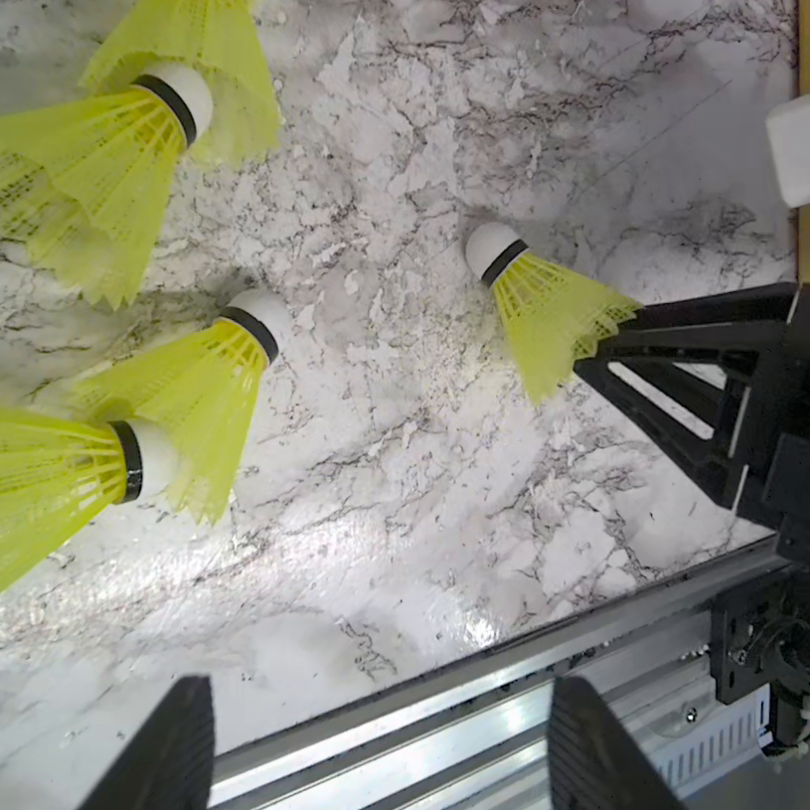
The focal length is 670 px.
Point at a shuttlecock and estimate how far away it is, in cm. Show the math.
Position in the image: (559, 308)
Edges: (472, 234), (587, 355)
Size in the image = sqrt((587 - 472)^2 + (355 - 234)^2) = 167 px
True size ≈ 7.5 cm
Distance = focal length * true size / size in the image = 670 * 7.5 / 167 = 30.1 cm
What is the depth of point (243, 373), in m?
0.233
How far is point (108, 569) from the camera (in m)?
0.246
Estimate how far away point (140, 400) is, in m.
0.209
